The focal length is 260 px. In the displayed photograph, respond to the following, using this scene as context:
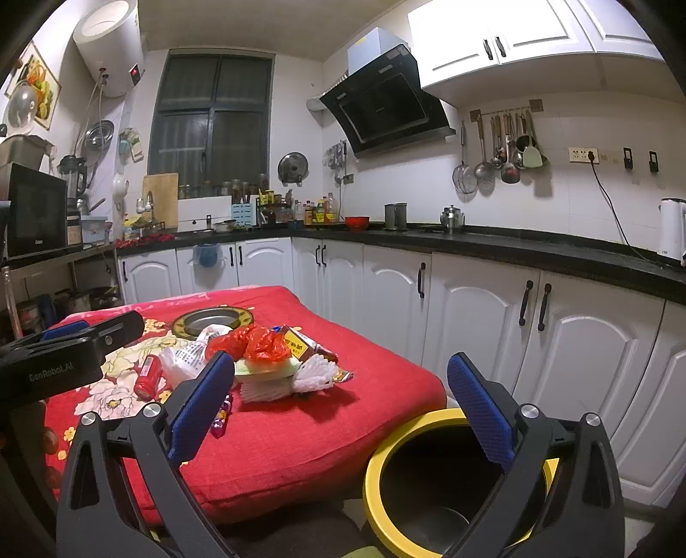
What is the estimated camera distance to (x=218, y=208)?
201.1 centimetres

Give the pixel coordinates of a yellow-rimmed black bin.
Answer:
[433,481]

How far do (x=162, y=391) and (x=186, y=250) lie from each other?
55.82 inches

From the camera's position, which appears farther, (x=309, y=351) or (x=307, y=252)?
(x=307, y=252)

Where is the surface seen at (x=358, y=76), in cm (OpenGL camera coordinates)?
(10.7, 125.9, -125.3)

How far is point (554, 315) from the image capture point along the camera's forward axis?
0.509 metres

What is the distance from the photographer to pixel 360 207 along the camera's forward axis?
2.011m

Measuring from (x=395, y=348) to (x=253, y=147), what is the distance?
2125 millimetres

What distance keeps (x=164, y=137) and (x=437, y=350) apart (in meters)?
2.631

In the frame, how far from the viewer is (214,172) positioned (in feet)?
6.583

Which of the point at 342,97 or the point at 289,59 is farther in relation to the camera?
the point at 289,59

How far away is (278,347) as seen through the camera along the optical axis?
299mm

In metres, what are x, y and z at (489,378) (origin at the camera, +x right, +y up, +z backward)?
(0.468, -0.304, -0.698)

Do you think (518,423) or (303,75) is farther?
(303,75)

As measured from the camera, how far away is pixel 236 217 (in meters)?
2.081

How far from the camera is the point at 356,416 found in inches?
11.50

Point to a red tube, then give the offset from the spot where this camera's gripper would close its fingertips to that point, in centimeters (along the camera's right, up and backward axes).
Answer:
(148,377), offset (-28.2, -10.2, -16.1)

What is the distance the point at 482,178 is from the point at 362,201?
3.376 feet

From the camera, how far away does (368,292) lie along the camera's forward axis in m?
1.198
